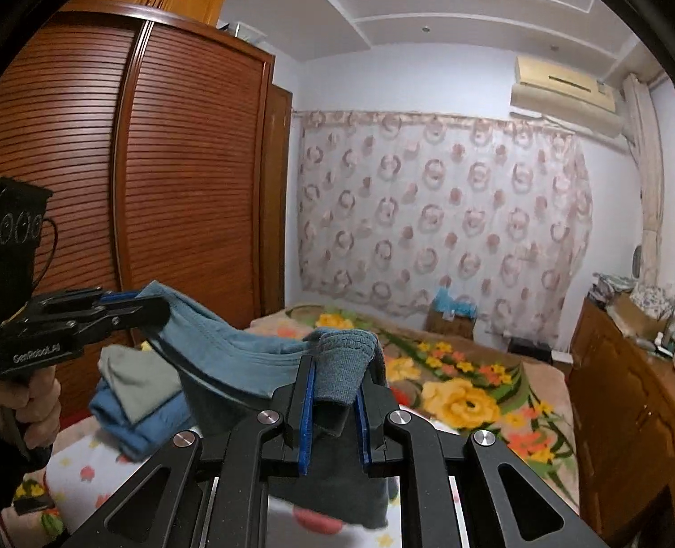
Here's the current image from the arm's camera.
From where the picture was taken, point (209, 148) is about 3.0 feet away.
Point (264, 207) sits 4.2 feet from the camera.
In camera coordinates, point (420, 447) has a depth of 0.2 feet.
